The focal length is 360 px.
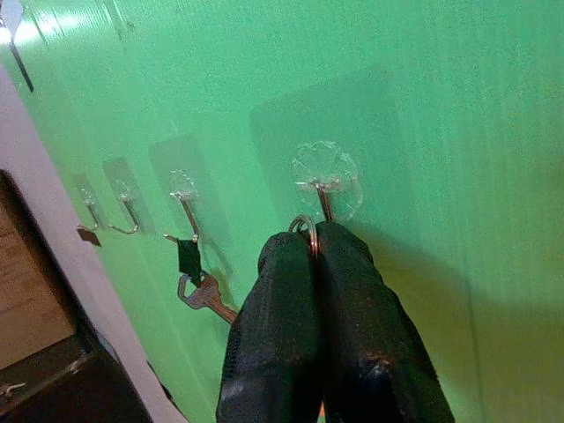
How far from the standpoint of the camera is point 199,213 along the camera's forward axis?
17.4 cm

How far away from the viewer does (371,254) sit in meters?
0.097

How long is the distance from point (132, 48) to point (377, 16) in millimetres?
120

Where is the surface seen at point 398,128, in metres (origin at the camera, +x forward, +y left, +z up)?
(0.083, -0.028, 0.018)

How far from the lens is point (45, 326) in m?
0.726

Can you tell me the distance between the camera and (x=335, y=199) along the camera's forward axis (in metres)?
0.107

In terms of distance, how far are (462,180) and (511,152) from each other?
1.1cm

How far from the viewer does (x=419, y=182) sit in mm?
85

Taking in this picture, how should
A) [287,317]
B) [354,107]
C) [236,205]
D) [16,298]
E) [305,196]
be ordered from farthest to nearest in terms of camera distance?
[16,298], [236,205], [305,196], [354,107], [287,317]

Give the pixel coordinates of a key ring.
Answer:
(306, 226)

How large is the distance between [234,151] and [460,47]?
83 mm

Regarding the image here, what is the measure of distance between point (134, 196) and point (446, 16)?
211 mm

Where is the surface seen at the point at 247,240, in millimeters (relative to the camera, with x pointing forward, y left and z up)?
(152, 15, -15)

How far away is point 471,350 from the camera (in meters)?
0.095

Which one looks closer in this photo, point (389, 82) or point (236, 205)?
point (389, 82)

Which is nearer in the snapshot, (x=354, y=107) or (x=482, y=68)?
(x=482, y=68)

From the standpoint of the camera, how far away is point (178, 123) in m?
0.153

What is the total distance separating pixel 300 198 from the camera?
0.117m
